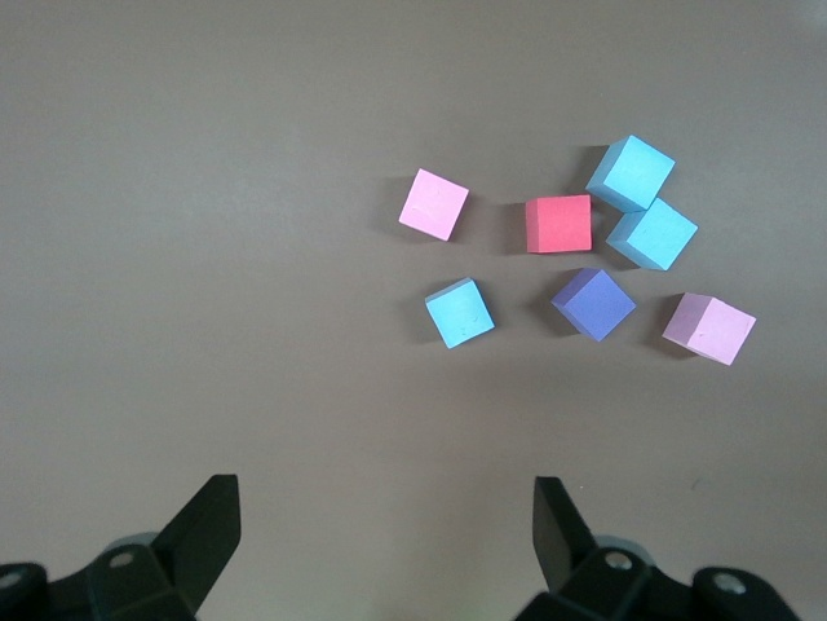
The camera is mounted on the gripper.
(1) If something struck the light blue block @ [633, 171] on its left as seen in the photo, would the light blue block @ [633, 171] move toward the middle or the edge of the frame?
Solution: the edge
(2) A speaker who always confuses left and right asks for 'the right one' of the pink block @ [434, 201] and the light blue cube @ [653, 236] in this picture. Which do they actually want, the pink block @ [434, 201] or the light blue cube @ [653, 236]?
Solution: the pink block
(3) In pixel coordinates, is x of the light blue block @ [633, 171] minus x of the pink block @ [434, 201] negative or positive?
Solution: positive
